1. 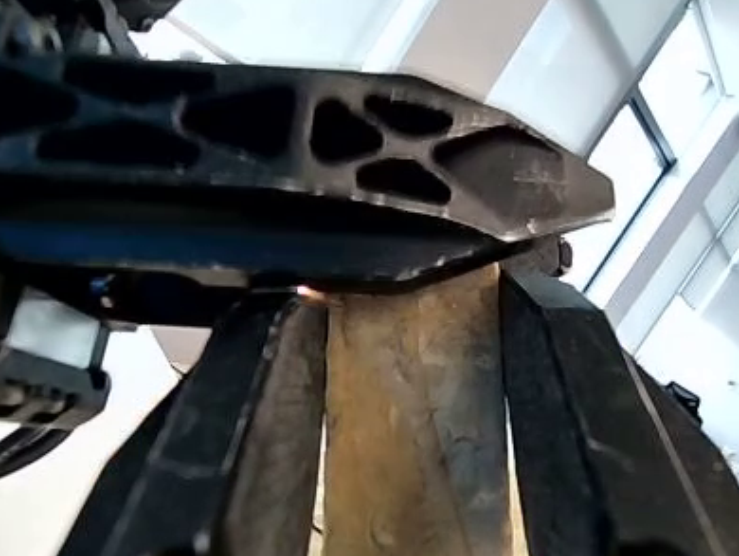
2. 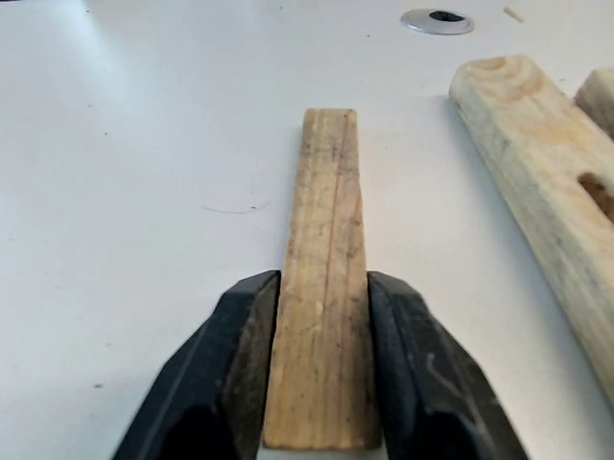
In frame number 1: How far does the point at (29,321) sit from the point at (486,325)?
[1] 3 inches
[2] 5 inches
[1] 3 inches
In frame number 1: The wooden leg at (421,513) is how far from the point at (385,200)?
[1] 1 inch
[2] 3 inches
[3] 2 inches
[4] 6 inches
[3] 2 inches
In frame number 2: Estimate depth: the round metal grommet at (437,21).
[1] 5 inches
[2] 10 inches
[2] 10 inches
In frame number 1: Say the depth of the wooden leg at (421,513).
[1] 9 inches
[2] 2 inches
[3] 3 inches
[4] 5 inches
[3] 3 inches
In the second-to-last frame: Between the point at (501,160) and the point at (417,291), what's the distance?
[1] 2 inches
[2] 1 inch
[2] 1 inch
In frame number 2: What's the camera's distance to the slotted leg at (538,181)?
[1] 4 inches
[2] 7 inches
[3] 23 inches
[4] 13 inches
[1] 4 inches
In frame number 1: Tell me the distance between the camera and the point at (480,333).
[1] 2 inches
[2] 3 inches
[2] 3 inches
